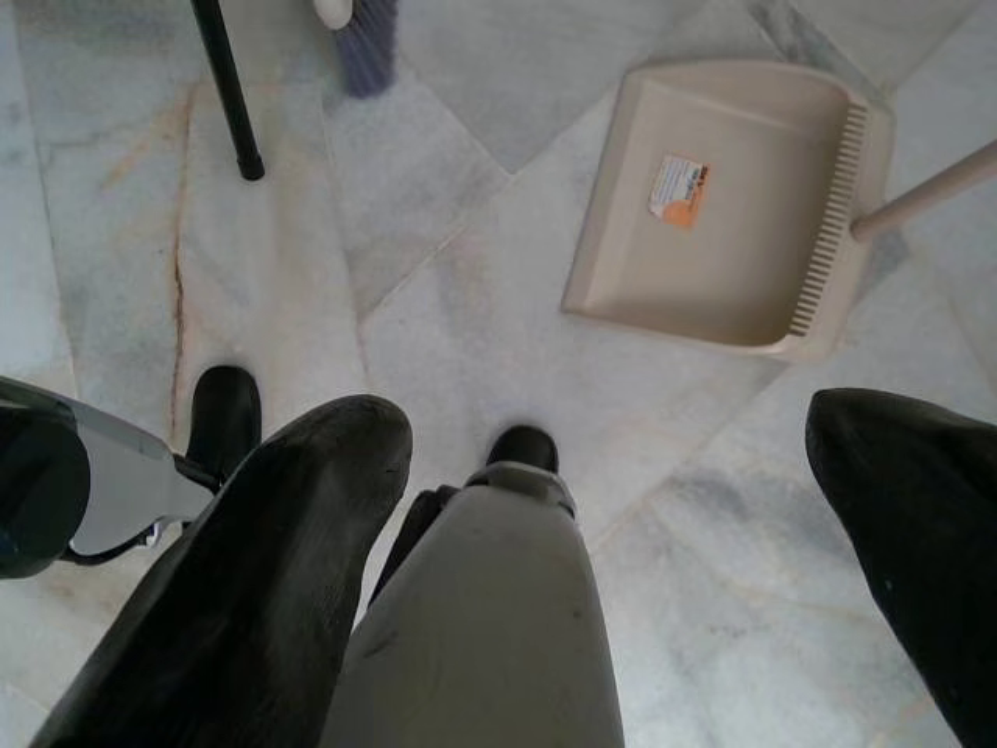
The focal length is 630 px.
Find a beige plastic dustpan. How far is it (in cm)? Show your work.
Pixel: (732, 264)
Endpoints: (750, 351), (820, 72)
Size in the image = √((820 - 750)² + (351 - 72)²) = 288 px
True size ≈ 25.5 cm
Distance from the camera = focal length × true size / size in the image = 630 × 25.5 / 288 = 55.8 cm
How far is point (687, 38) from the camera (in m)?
0.619
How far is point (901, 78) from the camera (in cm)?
61.0
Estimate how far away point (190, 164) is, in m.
0.653
